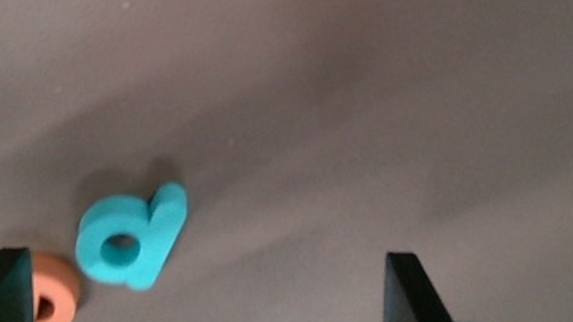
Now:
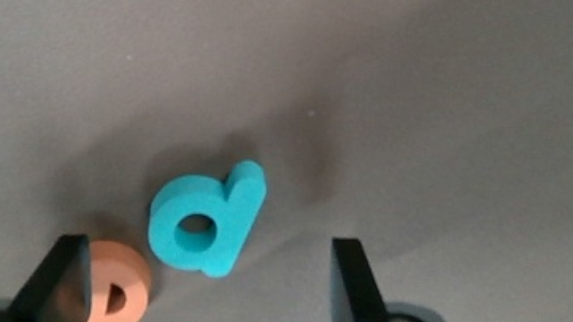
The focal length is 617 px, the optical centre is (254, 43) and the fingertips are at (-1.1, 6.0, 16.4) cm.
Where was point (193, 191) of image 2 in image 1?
[118, 212]
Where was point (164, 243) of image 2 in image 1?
[90, 259]
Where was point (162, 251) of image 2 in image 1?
[89, 266]
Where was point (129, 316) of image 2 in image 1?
out of view
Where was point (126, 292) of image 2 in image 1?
[54, 303]
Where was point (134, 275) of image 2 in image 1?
[63, 287]
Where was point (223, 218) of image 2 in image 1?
[145, 237]
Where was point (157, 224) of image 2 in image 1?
[84, 241]
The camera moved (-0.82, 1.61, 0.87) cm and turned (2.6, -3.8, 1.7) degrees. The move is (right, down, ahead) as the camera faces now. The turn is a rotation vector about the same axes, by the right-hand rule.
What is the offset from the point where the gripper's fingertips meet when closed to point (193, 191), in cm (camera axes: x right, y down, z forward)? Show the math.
In image 1: (118, 212)
Lens distortion: small
With the camera's turn undone = (118, 212) rotated by (-2.6, 3.8, -1.7) degrees = (164, 244)
Shift in y = 244 - 191 = 53 px
Pixels from centre = 244 - 43 = 201 px
Depth = (focal length × move down - pixels from centre × move ahead) / shift = (617 × 1.61 - 201 × 0.87) / 53 = (993.37 - 174.87) / 53 = 818.5 / 53 = 15.4 cm
Right of the camera = (x - centre x) × depth / focal length = (193 - 254) × 15.4 / 617 = -1.5 cm
Down from the camera = (y - centre y) × depth / focal length = (191 - 43) × 15.4 / 617 = 3.7 cm
From the fingertips = (right, down, depth) - fingertips = (-1.5, 3.7, 15.4) - (-1.1, 6.0, 16.4) = (-0.4, -2.3, -1.0) cm
Between the fingers? no
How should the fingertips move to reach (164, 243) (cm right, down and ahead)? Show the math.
In image 1: (90, 259)
Lens distortion: small
With the camera's turn undone = (90, 259) rotated by (-2.6, 3.8, -1.7) degrees = (138, 292)
Shift in y = 292 - 243 = 49 px
Pixels from centre = 292 - 43 = 249 px
Depth = (focal length × move down - pixels from centre × move ahead) / shift = (617 × 1.61 - 249 × 0.87) / 49 = (993.37 - 216.63) / 49 = 776.74 / 49 = 15.9 cm
Right of the camera = (x - centre x) × depth / focal length = (164 - 254) × 15.9 / 617 = -2.3 cm
Down from the camera = (y - centre y) × depth / focal length = (243 - 43) × 15.9 / 617 = 5.2 cm
From the fingertips = (right, down, depth) - fingertips = (-2.3, 5.2, 15.9) - (-1.1, 6.0, 16.4) = (-1.2, -0.8, -0.5) cm
Between the fingers? yes
